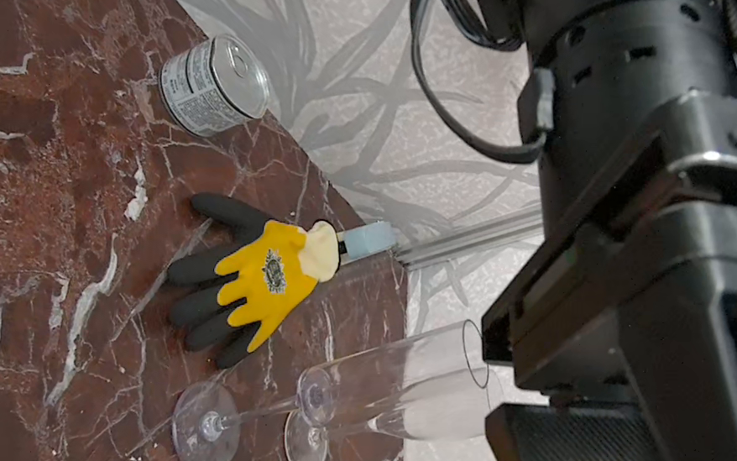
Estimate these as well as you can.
Give me the depth of the yellow glove seen at x=259, y=276. Measure in centimeters. Leave out the unit.
56.4
Which would the camera see as farther away: the spot at pixel x=167, y=92 or the spot at pixel x=188, y=437?
spot at pixel x=167, y=92
From the camera's viewpoint, is the spot at pixel x=385, y=0 closer in than the spot at pixel x=203, y=116? (yes/no)
No
Need to know the nearer one: the spot at pixel x=85, y=180 or the spot at pixel x=589, y=58.
spot at pixel x=589, y=58
What's the depth to the spot at pixel x=51, y=62 (centimeters)? Leave out the unit.
47.4
